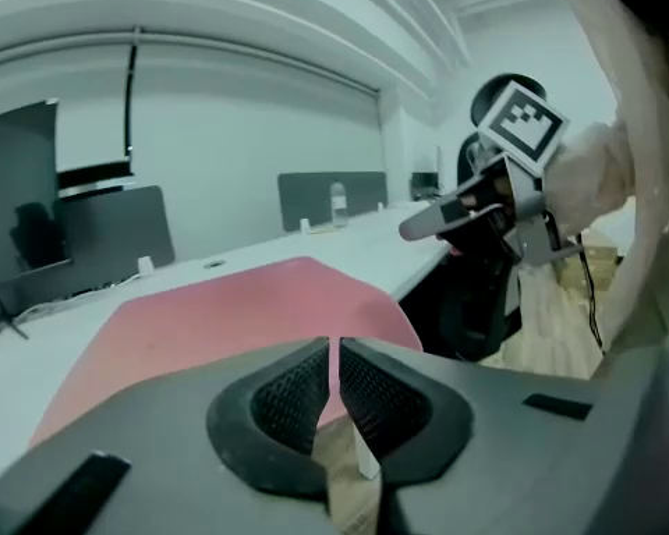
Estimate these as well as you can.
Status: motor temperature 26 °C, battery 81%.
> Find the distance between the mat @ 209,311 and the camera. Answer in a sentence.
The mat @ 209,311 sits 30.0 cm from the camera.
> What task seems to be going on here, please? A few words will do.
Possibly handling a pink mat with grippers.
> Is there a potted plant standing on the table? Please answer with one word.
No
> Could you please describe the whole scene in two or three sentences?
The view looks past a gripper with dark, textured fingers towards a long white table with a pink sheet or mat on it. On the right, a person's hand is near another gripper-like device carrying a black-and-white square marker. Dark screens or panels, a clear bottle and pale walls are in the background.
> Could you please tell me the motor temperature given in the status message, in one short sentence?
The motor temperature is 26 °C.
